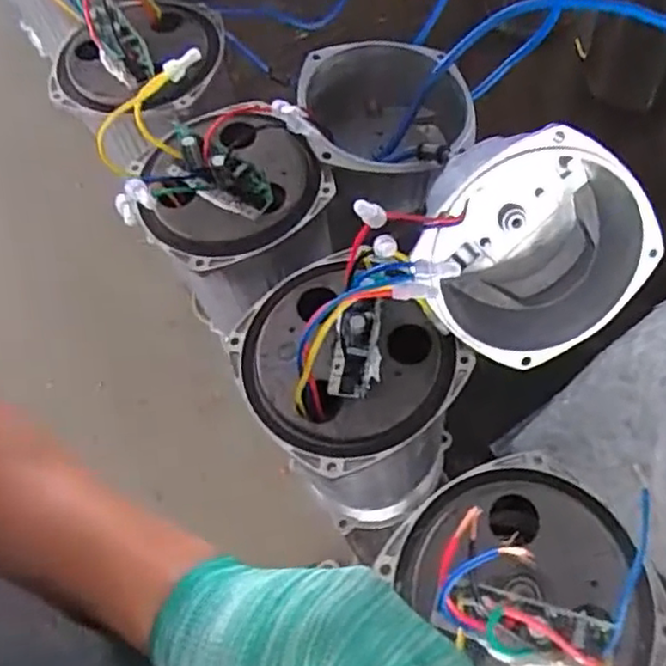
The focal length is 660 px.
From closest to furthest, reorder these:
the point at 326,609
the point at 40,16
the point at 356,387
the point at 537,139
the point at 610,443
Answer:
the point at 326,609
the point at 537,139
the point at 356,387
the point at 610,443
the point at 40,16

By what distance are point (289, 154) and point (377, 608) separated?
0.306 metres

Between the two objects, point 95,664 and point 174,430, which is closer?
point 95,664

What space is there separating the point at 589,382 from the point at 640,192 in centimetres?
25.5

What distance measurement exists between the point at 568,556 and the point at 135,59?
0.466m

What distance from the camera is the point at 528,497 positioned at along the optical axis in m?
0.361

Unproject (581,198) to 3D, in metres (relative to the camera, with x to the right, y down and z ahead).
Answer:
(0.167, -0.091, 0.427)

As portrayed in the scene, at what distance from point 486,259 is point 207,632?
279 mm

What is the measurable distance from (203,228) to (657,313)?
41.9 cm

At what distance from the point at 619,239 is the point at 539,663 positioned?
9.53 inches

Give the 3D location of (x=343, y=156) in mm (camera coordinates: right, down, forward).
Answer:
(8, -127, 470)

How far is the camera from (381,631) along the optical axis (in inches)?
10.98

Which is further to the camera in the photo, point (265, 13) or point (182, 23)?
point (265, 13)

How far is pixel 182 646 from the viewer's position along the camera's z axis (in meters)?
0.306

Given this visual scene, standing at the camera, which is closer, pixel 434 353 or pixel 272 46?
pixel 434 353

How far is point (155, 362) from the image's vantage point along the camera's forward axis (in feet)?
5.118

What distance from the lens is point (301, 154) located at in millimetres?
468

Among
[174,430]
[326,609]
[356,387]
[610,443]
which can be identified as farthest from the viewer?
[174,430]

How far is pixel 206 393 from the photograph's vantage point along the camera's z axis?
155.4 centimetres

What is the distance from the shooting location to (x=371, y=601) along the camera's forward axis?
0.288 metres

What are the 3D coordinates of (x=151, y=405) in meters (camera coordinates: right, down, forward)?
(-0.404, 0.159, 1.570)

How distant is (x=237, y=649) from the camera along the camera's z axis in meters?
0.289

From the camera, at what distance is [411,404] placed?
392 millimetres
